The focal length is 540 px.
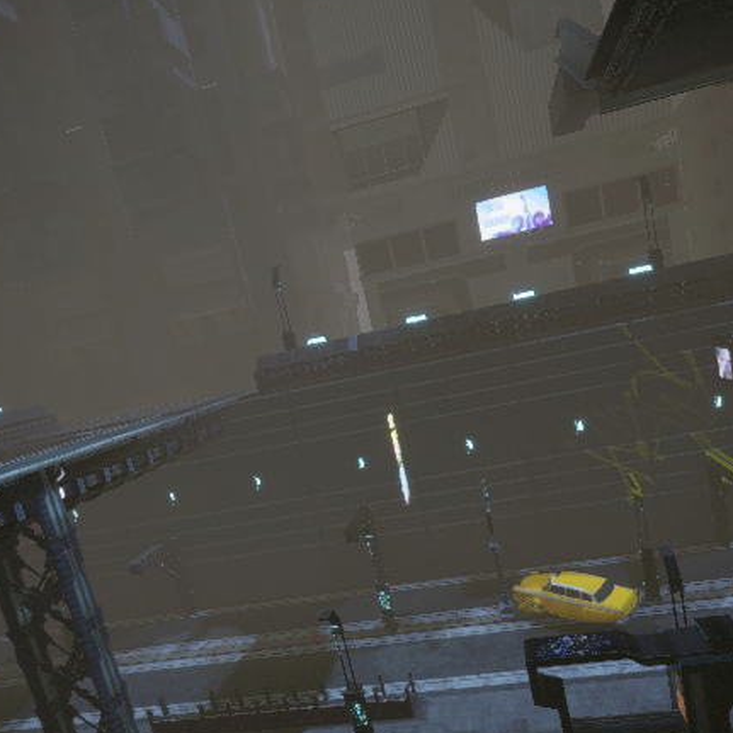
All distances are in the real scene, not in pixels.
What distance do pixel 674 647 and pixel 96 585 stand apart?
3279 centimetres

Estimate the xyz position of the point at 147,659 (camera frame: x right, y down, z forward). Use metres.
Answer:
(-11.41, 15.42, 28.26)

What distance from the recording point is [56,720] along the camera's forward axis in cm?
1955

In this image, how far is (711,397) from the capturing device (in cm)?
2526

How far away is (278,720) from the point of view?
2012 centimetres

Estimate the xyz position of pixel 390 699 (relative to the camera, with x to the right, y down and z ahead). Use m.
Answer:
(0.90, 12.37, 19.06)

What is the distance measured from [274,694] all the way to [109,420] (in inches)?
869

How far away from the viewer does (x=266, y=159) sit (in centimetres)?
4713

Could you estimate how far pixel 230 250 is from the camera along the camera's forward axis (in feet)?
149

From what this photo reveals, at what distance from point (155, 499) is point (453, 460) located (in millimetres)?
17819

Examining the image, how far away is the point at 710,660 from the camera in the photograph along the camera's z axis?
1338cm

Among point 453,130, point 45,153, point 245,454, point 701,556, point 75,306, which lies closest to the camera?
point 701,556

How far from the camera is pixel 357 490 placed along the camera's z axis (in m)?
29.6

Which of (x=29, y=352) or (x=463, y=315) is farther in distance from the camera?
(x=29, y=352)

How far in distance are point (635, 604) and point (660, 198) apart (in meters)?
30.0

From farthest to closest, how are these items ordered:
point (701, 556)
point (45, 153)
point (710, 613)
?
point (45, 153), point (701, 556), point (710, 613)

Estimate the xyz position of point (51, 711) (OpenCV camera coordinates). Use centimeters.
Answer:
(-1108, 1230, 1922)

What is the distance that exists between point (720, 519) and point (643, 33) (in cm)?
2185

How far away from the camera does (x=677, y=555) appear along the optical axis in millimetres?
25391

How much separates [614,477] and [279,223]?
33.9 m

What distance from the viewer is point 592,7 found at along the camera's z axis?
39002 mm

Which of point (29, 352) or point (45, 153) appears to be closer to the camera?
point (45, 153)

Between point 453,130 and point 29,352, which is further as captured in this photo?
point 29,352
